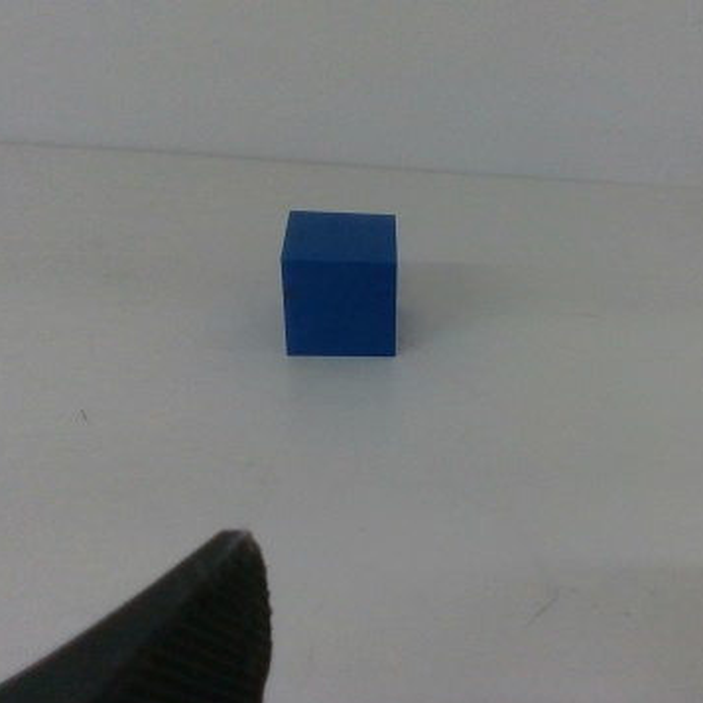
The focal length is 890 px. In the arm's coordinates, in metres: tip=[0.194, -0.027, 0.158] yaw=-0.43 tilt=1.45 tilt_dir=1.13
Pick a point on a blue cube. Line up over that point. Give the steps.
Blue cube: pixel (343, 282)
Where the gripper would land: below the picture
Offset right in the picture ≈ -0.073 m
Offset up in the picture ≈ 0.288 m
Picture right, in the arm's axes = (cos(yaw), sin(yaw)) = (cos(-0.43), sin(-0.43)) = (0.909, -0.417)
Picture up, in the arm's axes = (-sin(yaw), cos(yaw)) = (0.417, 0.909)
Move = offset right × picture right + offset up × picture up = -0.073 × (0.909, -0.417) + 0.288 × (0.417, 0.909) = (0.054, 0.292) m
Goal = tip + move = (0.194, -0.027) + (0.054, 0.292) = (0.248, 0.265) m
Distance to move = √(0.054² + 0.292²) = 0.297 m
Lined up before moving (within 0.02 m)? 0.297 ≥ 0.02, so no
